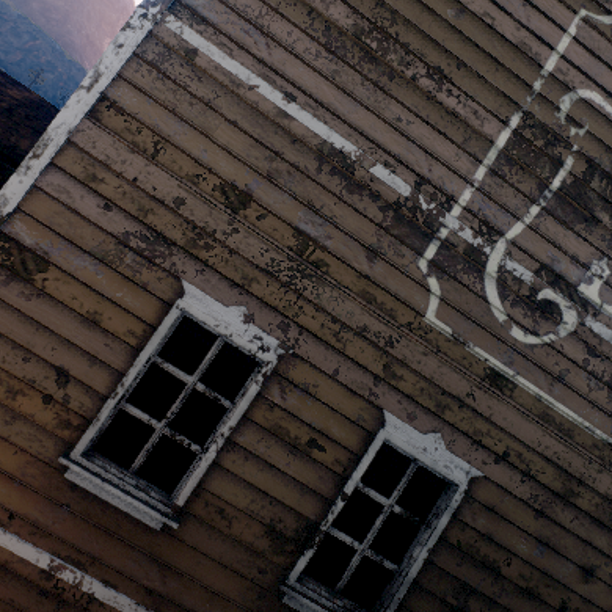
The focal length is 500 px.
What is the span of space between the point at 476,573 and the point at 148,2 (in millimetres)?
5559

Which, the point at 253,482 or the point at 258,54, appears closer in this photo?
the point at 258,54

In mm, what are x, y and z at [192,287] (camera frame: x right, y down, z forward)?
(-905, -167, 4110)

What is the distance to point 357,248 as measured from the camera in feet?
13.9

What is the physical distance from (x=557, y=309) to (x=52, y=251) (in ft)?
14.1

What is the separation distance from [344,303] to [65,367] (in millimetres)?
2246

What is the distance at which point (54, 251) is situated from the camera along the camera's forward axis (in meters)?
4.00

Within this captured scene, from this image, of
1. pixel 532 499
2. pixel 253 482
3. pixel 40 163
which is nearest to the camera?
pixel 40 163

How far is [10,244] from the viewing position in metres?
3.97

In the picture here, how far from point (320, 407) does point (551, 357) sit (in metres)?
2.13

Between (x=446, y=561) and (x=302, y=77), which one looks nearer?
(x=302, y=77)

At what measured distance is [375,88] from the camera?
4111 mm

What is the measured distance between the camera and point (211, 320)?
4.14 metres

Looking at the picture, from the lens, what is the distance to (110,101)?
12.8 feet

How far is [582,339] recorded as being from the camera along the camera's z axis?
14.9 feet

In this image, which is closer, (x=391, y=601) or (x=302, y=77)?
(x=302, y=77)

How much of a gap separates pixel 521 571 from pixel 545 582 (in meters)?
0.26

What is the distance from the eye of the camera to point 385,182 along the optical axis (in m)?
4.20

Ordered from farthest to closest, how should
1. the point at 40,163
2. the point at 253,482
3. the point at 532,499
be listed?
the point at 532,499
the point at 253,482
the point at 40,163

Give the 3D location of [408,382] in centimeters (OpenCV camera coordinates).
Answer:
(90, 63, 441)

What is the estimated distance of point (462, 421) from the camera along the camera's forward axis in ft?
14.8

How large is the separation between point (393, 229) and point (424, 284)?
552mm

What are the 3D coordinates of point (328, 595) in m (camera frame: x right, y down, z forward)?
(0.21, 2.37, 4.55)
